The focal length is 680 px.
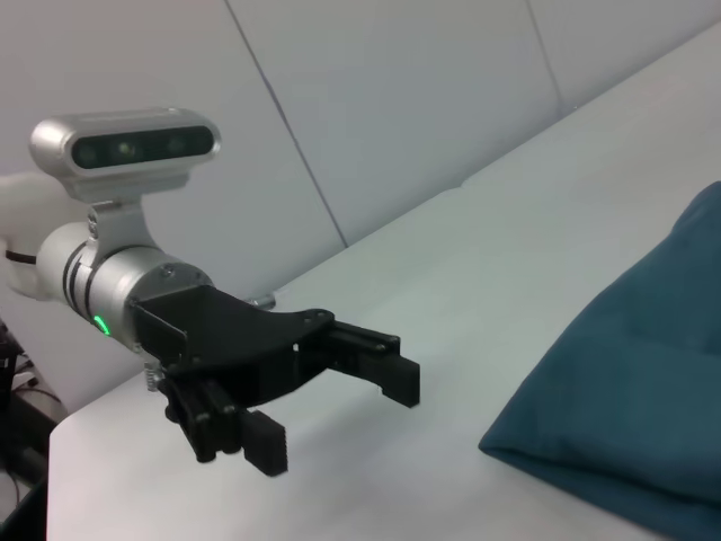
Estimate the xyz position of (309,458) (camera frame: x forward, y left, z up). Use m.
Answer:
(0.503, 0.042, -0.135)

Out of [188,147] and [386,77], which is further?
[386,77]

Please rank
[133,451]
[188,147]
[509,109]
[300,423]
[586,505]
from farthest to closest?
[509,109], [133,451], [300,423], [188,147], [586,505]

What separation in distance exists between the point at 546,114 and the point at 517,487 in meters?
0.763

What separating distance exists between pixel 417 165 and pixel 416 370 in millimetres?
637

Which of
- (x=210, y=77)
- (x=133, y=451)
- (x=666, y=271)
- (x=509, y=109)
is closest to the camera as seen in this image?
(x=666, y=271)

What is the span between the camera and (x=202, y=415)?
0.980 ft

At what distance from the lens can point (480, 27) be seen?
951 millimetres

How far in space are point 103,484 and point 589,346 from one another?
1.438ft

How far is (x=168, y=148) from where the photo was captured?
0.393 m

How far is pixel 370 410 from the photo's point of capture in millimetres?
522

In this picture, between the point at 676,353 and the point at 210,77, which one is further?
the point at 210,77

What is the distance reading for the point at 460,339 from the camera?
559 millimetres

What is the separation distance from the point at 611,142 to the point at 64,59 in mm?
627

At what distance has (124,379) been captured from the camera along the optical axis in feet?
2.755

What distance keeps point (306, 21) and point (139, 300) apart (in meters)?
0.566

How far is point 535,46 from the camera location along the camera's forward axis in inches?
39.16

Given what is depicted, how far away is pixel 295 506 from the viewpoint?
1.508ft

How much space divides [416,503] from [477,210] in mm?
479

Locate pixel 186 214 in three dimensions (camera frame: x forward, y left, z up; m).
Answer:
(0.838, 0.221, 0.073)

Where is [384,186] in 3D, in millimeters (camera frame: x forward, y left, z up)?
(941, -25, 121)

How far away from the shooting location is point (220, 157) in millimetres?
835

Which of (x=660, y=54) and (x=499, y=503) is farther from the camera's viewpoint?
(x=660, y=54)
